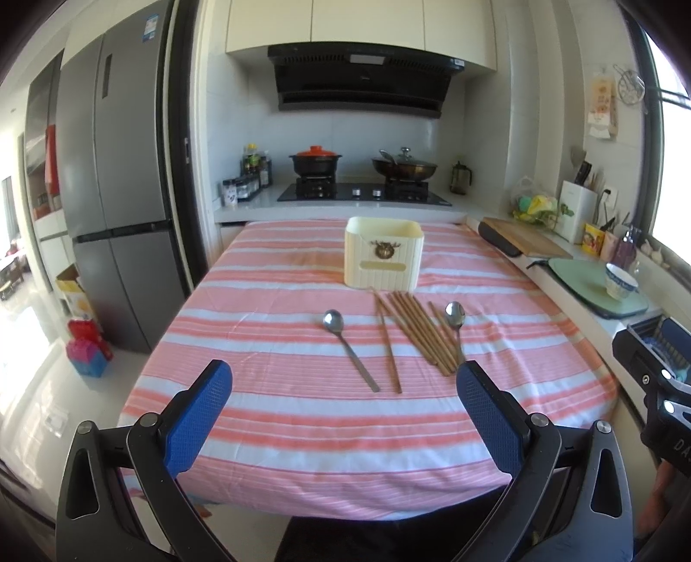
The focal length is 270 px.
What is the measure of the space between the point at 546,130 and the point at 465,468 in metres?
1.335

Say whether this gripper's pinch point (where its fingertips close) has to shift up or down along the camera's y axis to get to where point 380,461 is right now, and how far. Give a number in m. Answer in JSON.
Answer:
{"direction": "down", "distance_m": 0.162}

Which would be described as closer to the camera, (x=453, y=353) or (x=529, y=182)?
(x=453, y=353)

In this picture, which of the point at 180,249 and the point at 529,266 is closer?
the point at 529,266

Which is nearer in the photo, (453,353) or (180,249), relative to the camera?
(453,353)

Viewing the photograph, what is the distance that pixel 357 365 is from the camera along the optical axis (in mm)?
386

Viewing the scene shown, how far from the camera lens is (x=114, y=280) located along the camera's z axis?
39.63 inches

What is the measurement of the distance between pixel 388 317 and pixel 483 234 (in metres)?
0.607

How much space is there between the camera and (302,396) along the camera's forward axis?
1.092 feet

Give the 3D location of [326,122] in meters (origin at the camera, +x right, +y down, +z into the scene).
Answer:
(-0.094, -0.903, 1.278)

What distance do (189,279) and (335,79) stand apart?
1.162m

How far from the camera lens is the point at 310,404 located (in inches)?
12.70

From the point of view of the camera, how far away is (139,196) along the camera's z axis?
812 millimetres

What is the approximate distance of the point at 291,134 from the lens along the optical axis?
1301mm

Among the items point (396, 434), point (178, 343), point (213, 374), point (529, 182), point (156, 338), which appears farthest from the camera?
point (156, 338)

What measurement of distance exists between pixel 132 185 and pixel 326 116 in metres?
1.048

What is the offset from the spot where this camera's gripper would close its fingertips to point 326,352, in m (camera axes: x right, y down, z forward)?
(-0.026, 0.069, 0.280)

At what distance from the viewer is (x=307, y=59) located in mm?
882

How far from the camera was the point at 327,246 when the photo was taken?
765 mm

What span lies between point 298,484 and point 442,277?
54.5 cm

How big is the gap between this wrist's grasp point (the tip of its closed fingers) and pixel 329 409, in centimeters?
22.5

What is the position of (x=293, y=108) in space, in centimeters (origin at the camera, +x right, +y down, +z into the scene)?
(-26.3, -92.9, 115.6)

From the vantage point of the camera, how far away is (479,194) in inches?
47.87

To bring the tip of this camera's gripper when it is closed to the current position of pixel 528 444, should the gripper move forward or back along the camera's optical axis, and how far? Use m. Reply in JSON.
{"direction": "back", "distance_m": 0.076}

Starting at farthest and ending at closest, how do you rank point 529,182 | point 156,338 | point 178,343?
point 156,338 > point 529,182 > point 178,343

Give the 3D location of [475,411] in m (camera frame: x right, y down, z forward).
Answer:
(0.051, 0.048, 0.086)

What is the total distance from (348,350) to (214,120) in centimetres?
102.0
